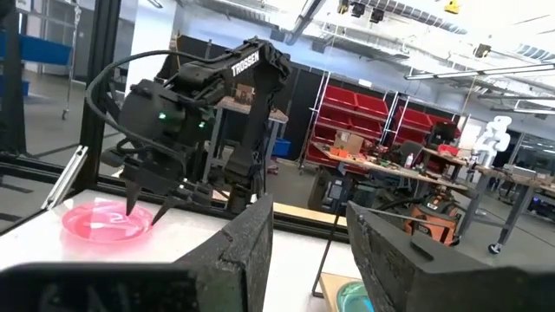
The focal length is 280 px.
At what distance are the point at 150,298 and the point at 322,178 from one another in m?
3.033

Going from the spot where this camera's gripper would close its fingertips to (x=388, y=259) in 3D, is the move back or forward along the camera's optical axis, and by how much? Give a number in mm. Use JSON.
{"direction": "back", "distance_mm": 38}

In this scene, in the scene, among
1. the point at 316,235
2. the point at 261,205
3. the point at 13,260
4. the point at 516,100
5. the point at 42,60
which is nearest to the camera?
the point at 261,205

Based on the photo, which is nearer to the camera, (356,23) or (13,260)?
(13,260)

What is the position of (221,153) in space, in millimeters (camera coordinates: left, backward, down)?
(610, -2990, -39)

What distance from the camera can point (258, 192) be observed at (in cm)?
69.3

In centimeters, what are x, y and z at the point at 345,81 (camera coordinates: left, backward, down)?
(-94.1, -395.2, -106.6)

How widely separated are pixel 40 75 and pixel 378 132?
524.7 cm

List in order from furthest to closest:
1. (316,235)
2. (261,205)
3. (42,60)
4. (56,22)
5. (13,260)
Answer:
(56,22) > (42,60) > (316,235) > (13,260) > (261,205)

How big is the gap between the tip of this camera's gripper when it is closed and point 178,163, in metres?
0.342

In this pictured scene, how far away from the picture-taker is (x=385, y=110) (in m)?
3.752

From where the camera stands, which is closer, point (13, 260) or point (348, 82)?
point (13, 260)

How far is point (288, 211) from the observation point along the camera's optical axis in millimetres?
787

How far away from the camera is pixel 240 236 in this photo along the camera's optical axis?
0.072 metres

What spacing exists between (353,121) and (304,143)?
2.322 feet

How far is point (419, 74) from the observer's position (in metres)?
4.683

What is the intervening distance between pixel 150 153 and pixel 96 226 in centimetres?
23.1

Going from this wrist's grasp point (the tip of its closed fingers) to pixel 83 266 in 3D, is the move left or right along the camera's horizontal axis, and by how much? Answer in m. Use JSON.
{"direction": "left", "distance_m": 0.036}

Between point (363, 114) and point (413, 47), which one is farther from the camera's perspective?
point (413, 47)

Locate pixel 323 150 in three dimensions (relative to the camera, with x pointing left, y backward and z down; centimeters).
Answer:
(-49.0, -306.0, -7.7)

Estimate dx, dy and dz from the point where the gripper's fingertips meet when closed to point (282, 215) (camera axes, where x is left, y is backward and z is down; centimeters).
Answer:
(0.2, -63.8, 13.5)

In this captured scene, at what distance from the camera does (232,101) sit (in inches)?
111.20

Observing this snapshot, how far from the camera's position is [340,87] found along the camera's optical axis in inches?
155.27

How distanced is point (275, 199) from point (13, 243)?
2505mm

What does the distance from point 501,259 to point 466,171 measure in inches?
38.73

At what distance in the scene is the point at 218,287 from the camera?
0.046 m

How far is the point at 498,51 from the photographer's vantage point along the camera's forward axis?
3.850 metres
